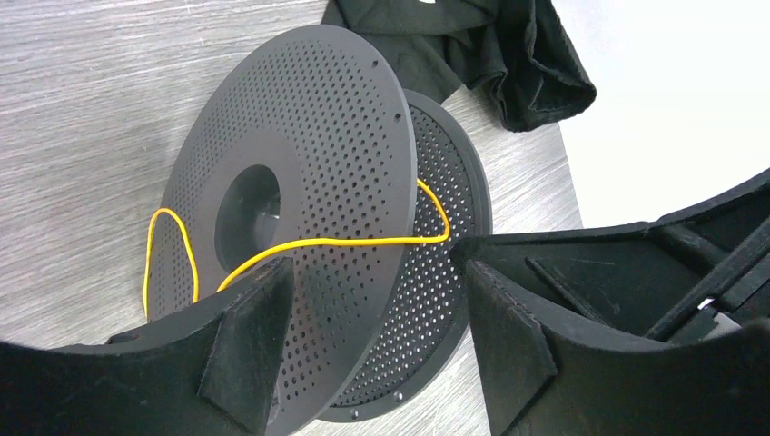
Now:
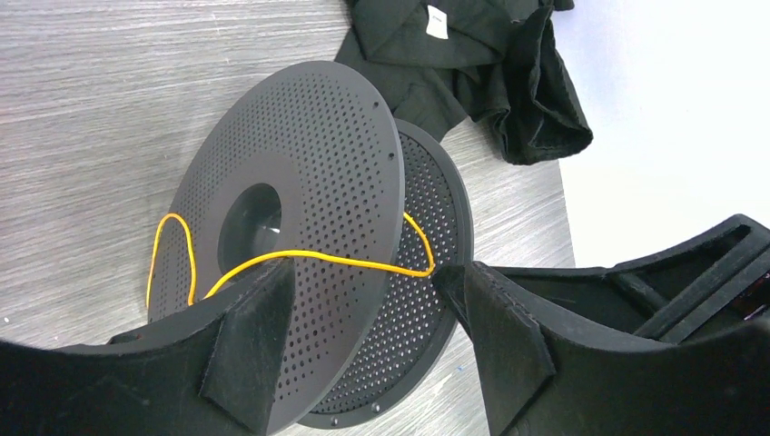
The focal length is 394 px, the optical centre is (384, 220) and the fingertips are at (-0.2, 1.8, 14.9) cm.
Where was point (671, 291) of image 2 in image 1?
[729, 240]
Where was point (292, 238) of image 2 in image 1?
[294, 219]
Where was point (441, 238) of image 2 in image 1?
[455, 209]
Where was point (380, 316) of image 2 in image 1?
[395, 299]
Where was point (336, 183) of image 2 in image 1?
[338, 155]
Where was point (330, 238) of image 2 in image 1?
[337, 214]
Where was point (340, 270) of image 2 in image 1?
[351, 250]
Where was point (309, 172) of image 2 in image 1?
[307, 146]
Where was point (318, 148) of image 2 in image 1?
[314, 119]
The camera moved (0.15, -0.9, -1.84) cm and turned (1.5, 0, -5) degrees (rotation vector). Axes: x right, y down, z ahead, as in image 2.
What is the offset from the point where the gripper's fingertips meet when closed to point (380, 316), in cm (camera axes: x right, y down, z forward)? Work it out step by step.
In image 1: (395, 299)
Lens distortion: small
With the camera's turn undone = (395, 299) rotated by (-1.5, 0, 5) degrees = (388, 310)
Shift in x = 388 - 380 = 8 px, too small to triangulate
Depth ≈ 21.1 cm
Right of the camera = (x - centre x) × depth / focal length = (380 - 384) × 21.1 / 394 = -0.2 cm
Down from the camera = (y - centre y) × depth / focal length = (316 - 220) × 21.1 / 394 = 5.1 cm
From the fingertips = (right, down, depth) - fingertips = (-0.2, 5.1, 21.1) - (-0.2, 1.8, 14.9) = (0.0, 3.3, 6.2) cm
Between the fingers? no
